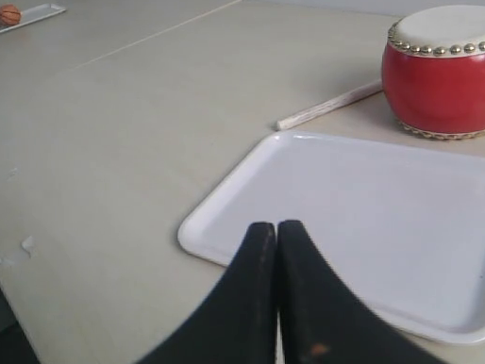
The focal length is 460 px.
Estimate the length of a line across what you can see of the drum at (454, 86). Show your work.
Real size: about 14.2 cm
Edges: (454, 6), (454, 138)
Size in pixels = 138 - 6 = 132 px
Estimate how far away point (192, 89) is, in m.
0.702
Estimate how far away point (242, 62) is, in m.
0.762
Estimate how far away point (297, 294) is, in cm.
8.3
